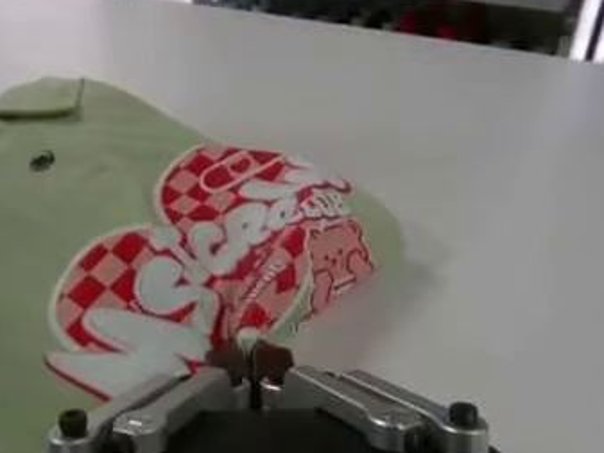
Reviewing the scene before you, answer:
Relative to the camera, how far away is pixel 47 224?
0.300m

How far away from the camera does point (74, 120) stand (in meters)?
0.396

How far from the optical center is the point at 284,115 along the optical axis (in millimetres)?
446

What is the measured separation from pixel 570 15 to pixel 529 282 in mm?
728

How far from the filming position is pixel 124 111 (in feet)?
1.330

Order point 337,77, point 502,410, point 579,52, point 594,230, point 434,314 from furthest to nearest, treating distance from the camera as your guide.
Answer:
point 579,52 → point 337,77 → point 594,230 → point 434,314 → point 502,410

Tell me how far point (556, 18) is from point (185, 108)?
91.1 centimetres

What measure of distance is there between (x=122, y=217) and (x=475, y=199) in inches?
7.87

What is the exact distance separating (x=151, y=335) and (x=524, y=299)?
6.79 inches

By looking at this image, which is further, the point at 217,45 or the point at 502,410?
the point at 217,45

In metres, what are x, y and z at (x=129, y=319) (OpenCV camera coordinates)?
(-0.073, 0.039, 0.243)

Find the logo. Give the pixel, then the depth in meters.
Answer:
[210,262], 0.264 meters

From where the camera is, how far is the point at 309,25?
601 mm

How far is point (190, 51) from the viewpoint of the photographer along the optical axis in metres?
0.557

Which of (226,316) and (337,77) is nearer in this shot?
(226,316)

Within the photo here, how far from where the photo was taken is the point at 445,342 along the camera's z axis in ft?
0.877

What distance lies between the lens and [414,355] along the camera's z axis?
0.261 meters

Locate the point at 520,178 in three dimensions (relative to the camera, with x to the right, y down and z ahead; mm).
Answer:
(130, -29, 374)
